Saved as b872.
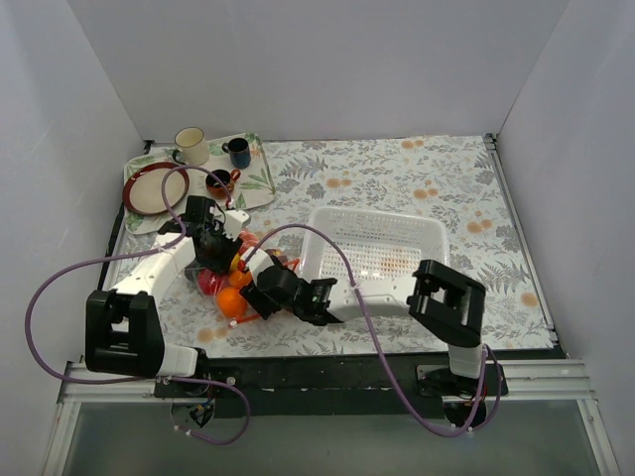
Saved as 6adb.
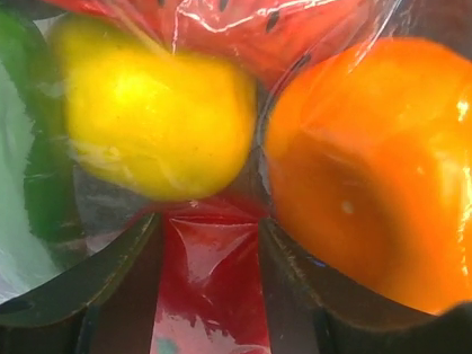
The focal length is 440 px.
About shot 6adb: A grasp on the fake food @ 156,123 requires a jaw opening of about 6 cm.
